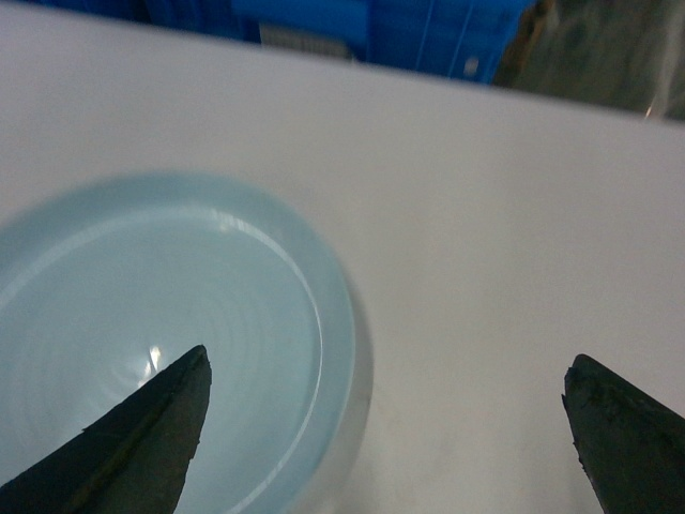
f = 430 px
lens-to-blue tray at x=162, y=333 distance (centimetres) = 19.6
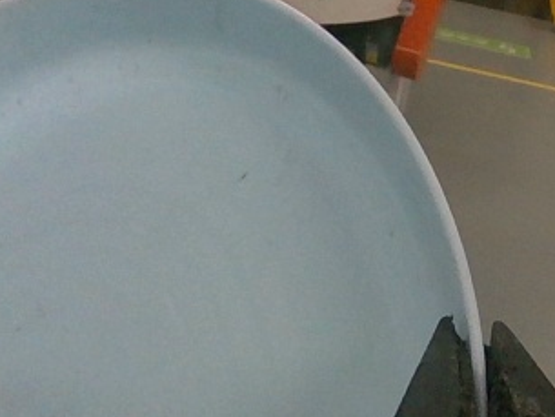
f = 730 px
lens-to-tray at x=121, y=308 distance (centimetres) = 14.5
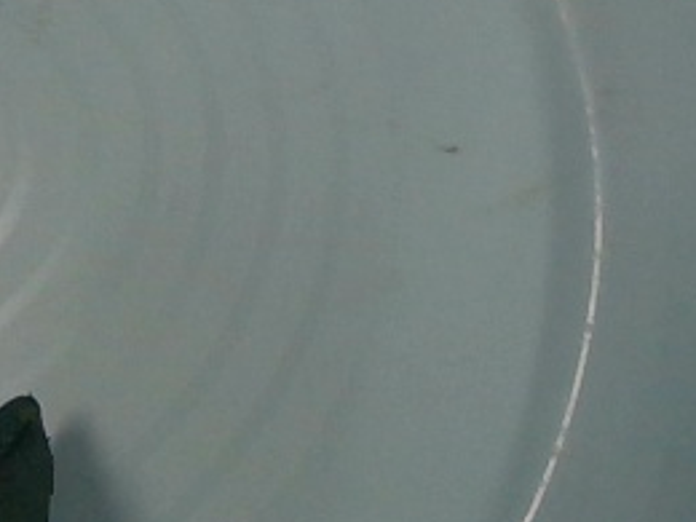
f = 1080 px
lens-to-surface at x=670, y=416 distance (centimetres) = 10.1
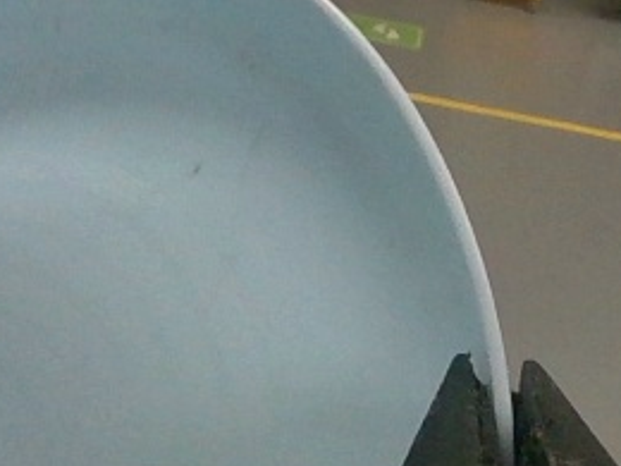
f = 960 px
lens-to-blue tray at x=29, y=342 distance (centimetres) = 14.6
